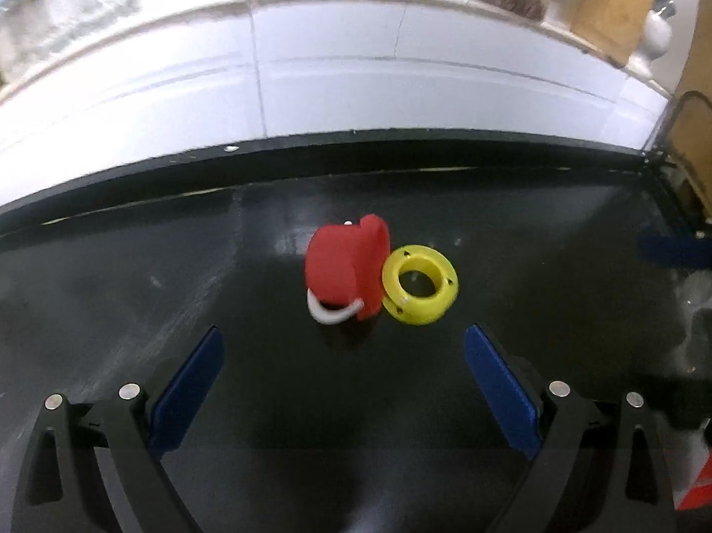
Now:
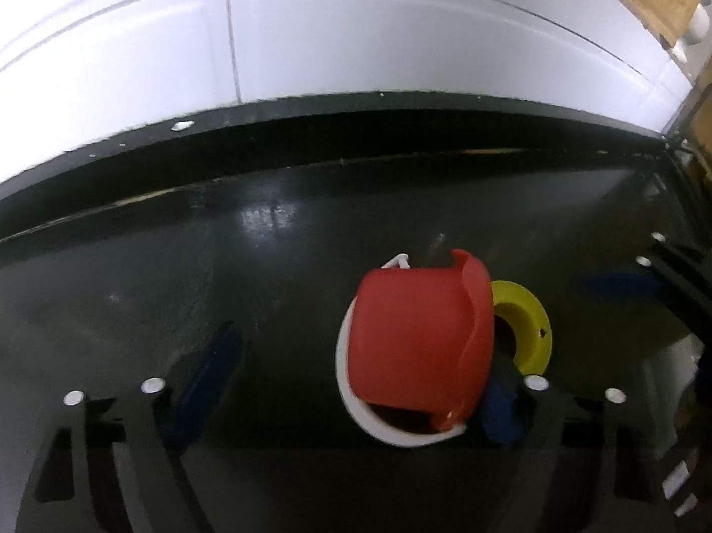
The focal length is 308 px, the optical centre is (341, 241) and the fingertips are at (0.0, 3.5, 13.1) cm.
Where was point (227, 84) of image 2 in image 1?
[257, 127]
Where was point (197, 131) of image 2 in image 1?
[239, 153]
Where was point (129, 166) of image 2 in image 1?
[194, 171]
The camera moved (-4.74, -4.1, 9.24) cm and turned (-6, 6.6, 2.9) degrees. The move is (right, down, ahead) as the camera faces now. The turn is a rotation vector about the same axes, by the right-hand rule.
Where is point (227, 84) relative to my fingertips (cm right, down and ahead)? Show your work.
Match in image 1: (257, 127)
Lens distortion: too large to triangulate
Depth by eye ≈ 13.7 cm
Right of the camera ≈ -5.9 cm
Down from the camera ≈ -8.1 cm
Offset = (right, down, depth) − fingertips = (-5.9, -8.1, 13.7) − (0.0, 3.5, 13.1) = (-5.9, -11.6, 0.6) cm
Between the fingers? no
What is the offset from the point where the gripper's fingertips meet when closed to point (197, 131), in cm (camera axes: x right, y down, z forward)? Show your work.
Match in image 1: (239, 153)
Lens distortion: too large to triangulate
Depth by eye ≈ 14.0 cm
Right of the camera ≈ -7.4 cm
Down from the camera ≈ -5.7 cm
Offset = (right, down, depth) − fingertips = (-7.4, -5.7, 14.0) − (0.0, 3.5, 13.1) = (-7.4, -9.2, 0.9) cm
Between the fingers? no
